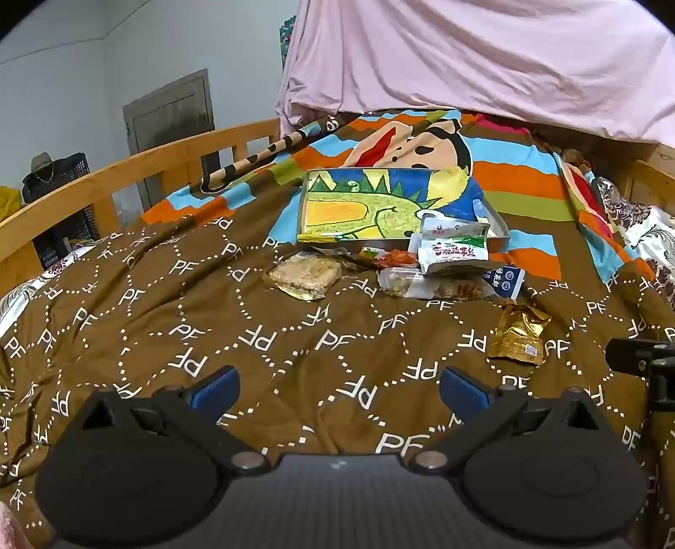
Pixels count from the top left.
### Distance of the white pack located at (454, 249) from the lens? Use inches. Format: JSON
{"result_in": 15.9}

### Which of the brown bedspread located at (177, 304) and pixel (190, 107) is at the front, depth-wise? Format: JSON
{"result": "brown bedspread located at (177, 304)"}

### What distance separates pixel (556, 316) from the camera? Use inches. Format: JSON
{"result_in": 12.1}

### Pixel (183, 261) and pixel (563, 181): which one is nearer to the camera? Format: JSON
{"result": "pixel (183, 261)"}

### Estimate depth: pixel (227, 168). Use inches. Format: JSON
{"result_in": 25.1}

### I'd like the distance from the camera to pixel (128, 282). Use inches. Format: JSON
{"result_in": 13.8}

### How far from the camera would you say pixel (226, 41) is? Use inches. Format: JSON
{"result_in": 43.5}

